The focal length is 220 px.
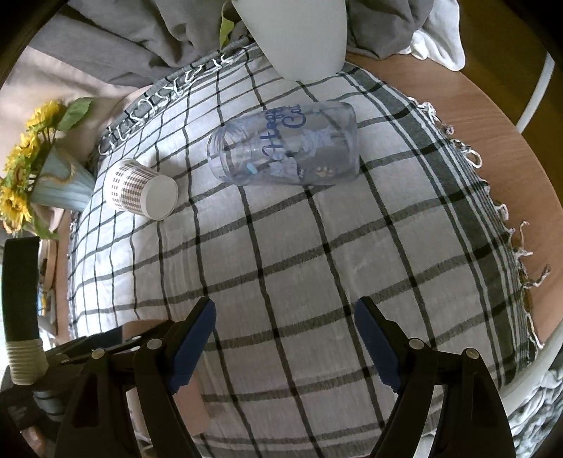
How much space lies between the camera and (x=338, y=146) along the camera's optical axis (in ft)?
0.43

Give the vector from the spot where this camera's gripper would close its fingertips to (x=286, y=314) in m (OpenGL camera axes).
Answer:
(0.000, -0.021, -0.037)

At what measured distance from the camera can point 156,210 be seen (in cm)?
21.1

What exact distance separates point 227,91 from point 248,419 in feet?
1.42

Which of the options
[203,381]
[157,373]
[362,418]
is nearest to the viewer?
[157,373]

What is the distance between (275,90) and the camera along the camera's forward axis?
0.25 metres

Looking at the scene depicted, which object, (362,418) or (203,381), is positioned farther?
(203,381)

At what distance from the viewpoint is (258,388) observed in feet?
0.50

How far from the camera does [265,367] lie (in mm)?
157

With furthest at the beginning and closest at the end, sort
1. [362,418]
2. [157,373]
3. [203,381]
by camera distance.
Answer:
[203,381]
[362,418]
[157,373]

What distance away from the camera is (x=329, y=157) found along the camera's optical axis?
0.14m

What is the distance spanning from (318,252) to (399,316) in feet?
0.27

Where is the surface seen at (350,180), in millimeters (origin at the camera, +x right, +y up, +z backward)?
(54, 50, -166)

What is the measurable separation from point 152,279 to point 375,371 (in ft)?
0.80

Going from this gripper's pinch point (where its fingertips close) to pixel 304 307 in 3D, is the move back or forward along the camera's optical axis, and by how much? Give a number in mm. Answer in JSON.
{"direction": "forward", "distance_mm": 35}

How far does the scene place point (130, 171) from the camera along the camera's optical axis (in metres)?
0.20

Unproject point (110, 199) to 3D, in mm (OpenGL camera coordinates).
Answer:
(-223, 55, -208)

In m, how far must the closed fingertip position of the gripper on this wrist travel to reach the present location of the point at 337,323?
0.05

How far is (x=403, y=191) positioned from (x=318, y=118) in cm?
9.7

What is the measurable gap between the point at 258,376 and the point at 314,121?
0.20 meters

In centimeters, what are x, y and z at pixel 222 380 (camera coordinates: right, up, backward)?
(-5.7, -12.6, -16.3)

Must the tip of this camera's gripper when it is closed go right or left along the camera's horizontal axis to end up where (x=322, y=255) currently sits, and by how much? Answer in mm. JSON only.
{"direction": "right", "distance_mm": 30}

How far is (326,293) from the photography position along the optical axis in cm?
16.2

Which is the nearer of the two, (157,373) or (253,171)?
(157,373)

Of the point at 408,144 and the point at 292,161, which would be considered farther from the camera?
the point at 408,144

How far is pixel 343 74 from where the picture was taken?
227mm

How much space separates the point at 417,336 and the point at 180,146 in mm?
359
